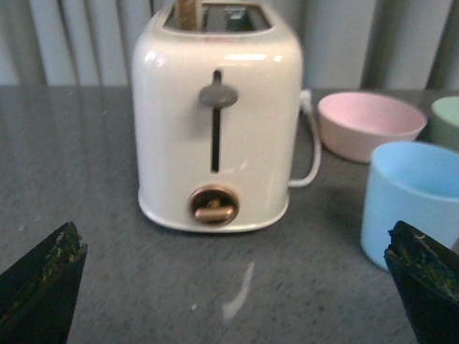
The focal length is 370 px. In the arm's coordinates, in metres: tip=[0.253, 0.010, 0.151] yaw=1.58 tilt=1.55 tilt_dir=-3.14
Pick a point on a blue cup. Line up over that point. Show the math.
Blue cup: at (428, 185)
Going straight down, the gripper lands: below the image
Offset right in the image ≈ 0.184 m
Offset up in the image ≈ 0.164 m
Image right, in the arm's axes = (cos(yaw), sin(yaw)) = (cos(1.58), sin(1.58)) = (-0.009, 1.000)
Image up, in the arm's axes = (-sin(yaw), cos(yaw)) = (-1.000, -0.009)
Move = offset right × image right + offset up × image up = 0.184 × (-0.009, 1.000) + 0.164 × (-1.000, -0.009) = (-0.166, 0.183) m
Target = tip + move = (0.253, 0.010) + (-0.166, 0.183) = (0.087, 0.193) m
Length of the move = √((-0.166)² + 0.183²) = 0.247 m
Lined up before the move (within 0.02 m)? 0.247 ≥ 0.02, so no
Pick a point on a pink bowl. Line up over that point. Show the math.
Pink bowl: at (357, 120)
Going straight down, the gripper lands: below the image
Offset right in the image ≈ 0.210 m
Offset up in the image ≈ 0.360 m
Image right, in the arm's axes = (cos(yaw), sin(yaw)) = (cos(1.58), sin(1.58)) = (-0.009, 1.000)
Image up, in the arm's axes = (-sin(yaw), cos(yaw)) = (-1.000, -0.009)
Move = offset right × image right + offset up × image up = 0.210 × (-0.009, 1.000) + 0.360 × (-1.000, -0.009) = (-0.362, 0.207) m
Target = tip + move = (0.253, 0.010) + (-0.362, 0.207) = (-0.109, 0.217) m
Length of the move = √((-0.362)² + 0.207²) = 0.417 m
Lined up before the move (within 0.02 m)? 0.417 ≥ 0.02, so no
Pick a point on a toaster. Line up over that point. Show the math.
Toaster: at (216, 88)
Going straight down, the gripper lands: below the image
Offset right in the image ≈ 0.005 m
Offset up in the image ≈ 0.138 m
Image right, in the arm's axes = (cos(yaw), sin(yaw)) = (cos(1.58), sin(1.58)) = (-0.009, 1.000)
Image up, in the arm's axes = (-sin(yaw), cos(yaw)) = (-1.000, -0.009)
Move = offset right × image right + offset up × image up = 0.005 × (-0.009, 1.000) + 0.138 × (-1.000, -0.009) = (-0.138, 0.004) m
Target = tip + move = (0.253, 0.010) + (-0.138, 0.004) = (0.115, 0.014) m
Length of the move = √((-0.138)² + 0.004²) = 0.138 m
Lined up before the move (within 0.02 m)? 0.138 ≥ 0.02, so no
